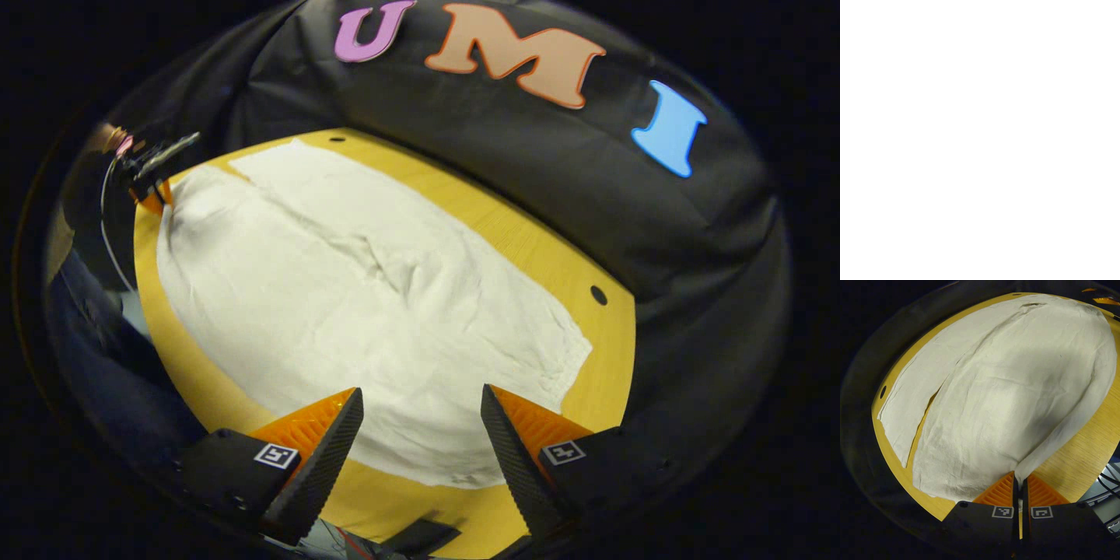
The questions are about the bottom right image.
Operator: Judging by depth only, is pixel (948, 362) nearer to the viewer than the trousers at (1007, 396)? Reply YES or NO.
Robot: NO
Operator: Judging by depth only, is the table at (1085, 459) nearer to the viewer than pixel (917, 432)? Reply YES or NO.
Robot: YES
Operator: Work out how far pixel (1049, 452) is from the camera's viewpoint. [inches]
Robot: 4.6 inches
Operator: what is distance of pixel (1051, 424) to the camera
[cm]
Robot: 12.2 centimeters
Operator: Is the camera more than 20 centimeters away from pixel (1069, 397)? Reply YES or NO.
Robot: NO
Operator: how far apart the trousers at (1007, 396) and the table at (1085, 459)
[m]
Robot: 0.133 meters
